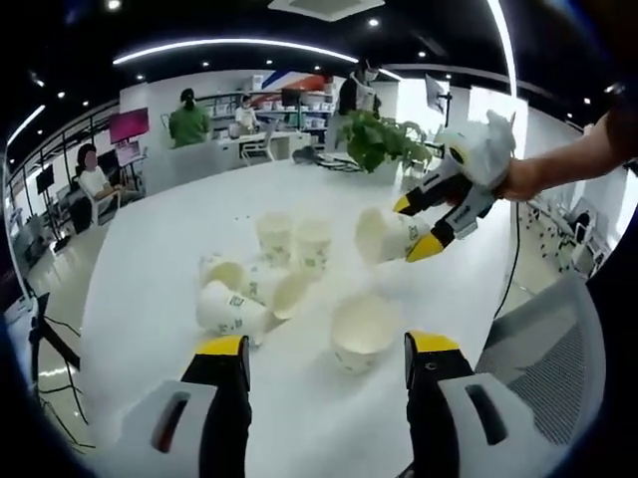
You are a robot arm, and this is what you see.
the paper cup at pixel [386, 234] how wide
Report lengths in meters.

0.074 m

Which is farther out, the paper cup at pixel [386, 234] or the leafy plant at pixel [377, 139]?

the leafy plant

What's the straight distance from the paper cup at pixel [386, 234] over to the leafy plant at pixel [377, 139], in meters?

0.583 m

